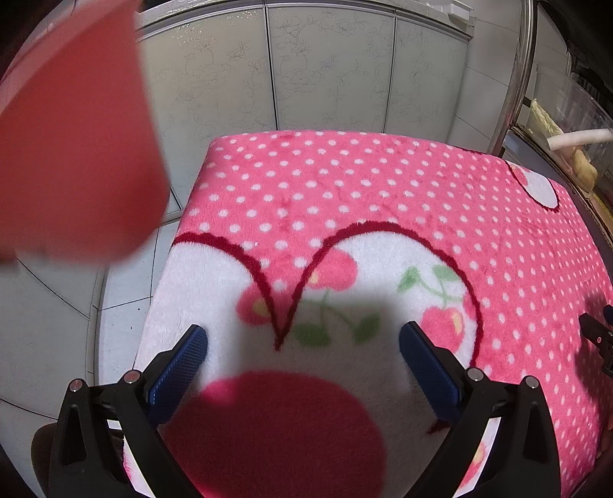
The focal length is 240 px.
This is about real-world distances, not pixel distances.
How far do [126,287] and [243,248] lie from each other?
79.1 cm

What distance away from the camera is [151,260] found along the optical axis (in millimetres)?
718

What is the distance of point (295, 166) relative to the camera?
0.600 feet

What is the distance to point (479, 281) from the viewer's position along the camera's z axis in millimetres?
123

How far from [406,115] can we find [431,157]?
72.7cm

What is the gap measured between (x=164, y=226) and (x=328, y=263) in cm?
89.8

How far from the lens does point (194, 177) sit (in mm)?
697

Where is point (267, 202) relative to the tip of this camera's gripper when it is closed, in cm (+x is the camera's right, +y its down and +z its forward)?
(-2.6, -7.5, 3.2)

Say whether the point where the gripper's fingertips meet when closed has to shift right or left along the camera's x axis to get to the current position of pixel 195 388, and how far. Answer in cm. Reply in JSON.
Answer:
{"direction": "left", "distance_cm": 5.2}

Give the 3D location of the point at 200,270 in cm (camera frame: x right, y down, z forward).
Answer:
(-6.1, 0.6, 12.9)

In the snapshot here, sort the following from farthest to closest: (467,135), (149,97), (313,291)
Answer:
(467,135), (149,97), (313,291)

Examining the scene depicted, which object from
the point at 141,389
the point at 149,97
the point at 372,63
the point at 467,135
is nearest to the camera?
the point at 141,389

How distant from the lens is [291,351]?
106mm

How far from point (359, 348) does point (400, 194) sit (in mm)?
120

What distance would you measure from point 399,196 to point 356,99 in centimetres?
66.8

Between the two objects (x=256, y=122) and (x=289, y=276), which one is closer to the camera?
(x=289, y=276)

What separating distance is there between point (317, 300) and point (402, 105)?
2.852 feet

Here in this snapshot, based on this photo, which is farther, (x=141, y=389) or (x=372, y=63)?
(x=372, y=63)

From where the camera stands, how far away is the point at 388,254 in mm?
137

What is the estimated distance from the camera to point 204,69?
1.406 ft

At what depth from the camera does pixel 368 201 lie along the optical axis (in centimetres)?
16.3

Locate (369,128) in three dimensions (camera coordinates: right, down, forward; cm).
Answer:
(23.0, -47.1, 72.8)

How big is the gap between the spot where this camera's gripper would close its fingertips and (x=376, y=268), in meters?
0.051

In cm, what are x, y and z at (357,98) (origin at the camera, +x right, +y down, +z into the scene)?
(16.9, -52.4, 62.3)

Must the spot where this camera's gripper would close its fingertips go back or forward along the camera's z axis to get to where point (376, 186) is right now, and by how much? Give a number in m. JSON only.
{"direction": "forward", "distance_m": 0.040}

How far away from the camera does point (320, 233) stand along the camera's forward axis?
0.480 ft

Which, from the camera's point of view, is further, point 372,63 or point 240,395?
point 372,63
